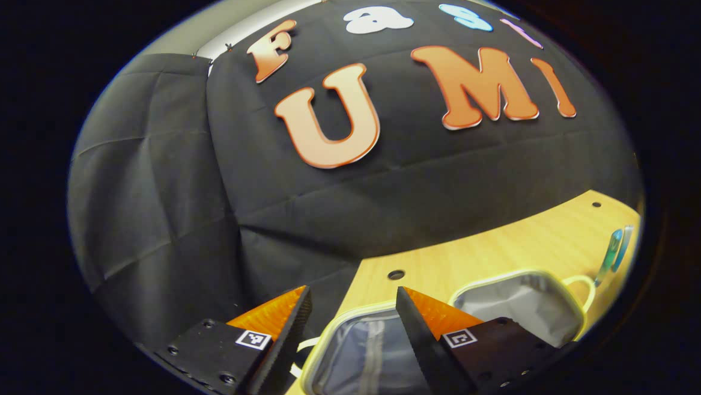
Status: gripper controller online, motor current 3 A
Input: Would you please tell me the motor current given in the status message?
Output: 3 A
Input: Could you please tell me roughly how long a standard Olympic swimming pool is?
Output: 50 metres
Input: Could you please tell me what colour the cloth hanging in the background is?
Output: Black
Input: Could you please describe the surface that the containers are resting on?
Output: They are resting on a light wooden tabletop.
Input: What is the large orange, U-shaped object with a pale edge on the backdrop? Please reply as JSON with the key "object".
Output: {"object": "letter U"}
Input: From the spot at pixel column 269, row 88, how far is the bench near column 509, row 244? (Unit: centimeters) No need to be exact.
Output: 104 cm
